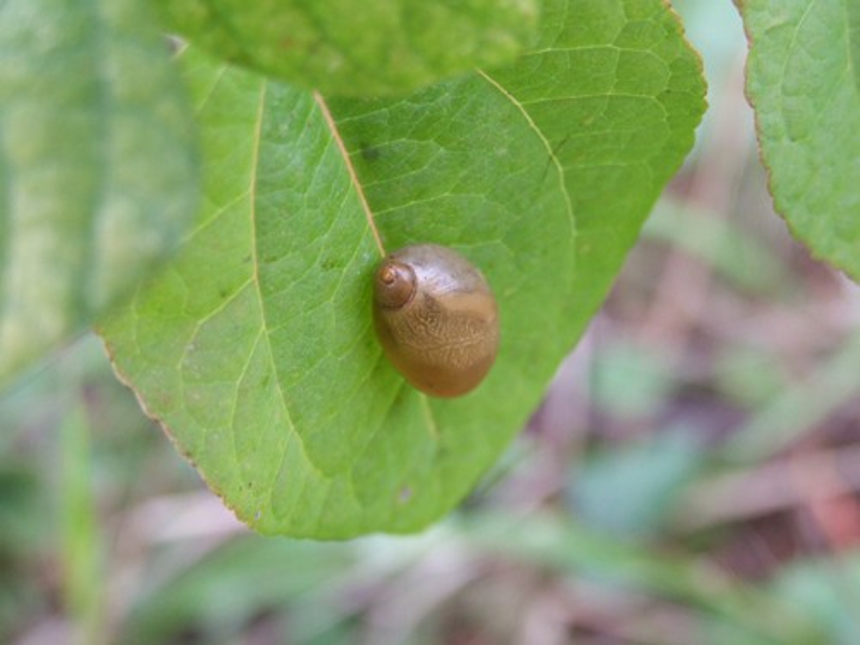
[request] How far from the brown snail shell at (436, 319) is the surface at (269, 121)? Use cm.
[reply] Approximately 2.7 centimetres
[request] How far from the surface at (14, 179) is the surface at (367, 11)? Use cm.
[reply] Approximately 2.0 centimetres
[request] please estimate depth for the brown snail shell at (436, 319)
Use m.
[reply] Approximately 0.130 metres
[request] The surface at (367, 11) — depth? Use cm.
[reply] Approximately 8.5 centimetres
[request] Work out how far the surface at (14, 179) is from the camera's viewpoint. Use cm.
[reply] Approximately 8.0 centimetres
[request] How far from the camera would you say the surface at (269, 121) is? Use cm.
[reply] Approximately 11.0 centimetres
